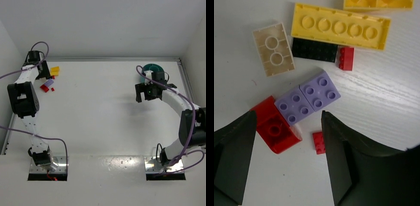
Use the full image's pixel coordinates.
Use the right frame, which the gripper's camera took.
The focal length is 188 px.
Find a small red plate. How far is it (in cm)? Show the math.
Location: (318, 142)
Edge pixels: (316, 131), (321, 153)
Size in the image = √((321 - 316)² + (153 - 131)²) = 23 px
True size ≈ 2.6 cm
Depth = focal length × true size / size in the image = 188 × 2.6 / 23 = 21.3 cm
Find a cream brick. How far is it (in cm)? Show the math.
Location: (273, 49)
Edge pixels: (267, 26), (280, 72)
Size in the image = √((280 - 267)² + (72 - 26)²) = 48 px
True size ≈ 4.6 cm
Depth = focal length × true size / size in the image = 188 × 4.6 / 48 = 18.0 cm
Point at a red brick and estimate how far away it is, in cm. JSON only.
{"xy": [275, 127], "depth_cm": 20.2}
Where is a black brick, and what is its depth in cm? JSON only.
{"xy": [315, 49], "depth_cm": 19.7}
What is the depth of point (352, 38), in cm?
18.7
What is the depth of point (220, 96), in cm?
21.5
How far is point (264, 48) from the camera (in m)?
0.184
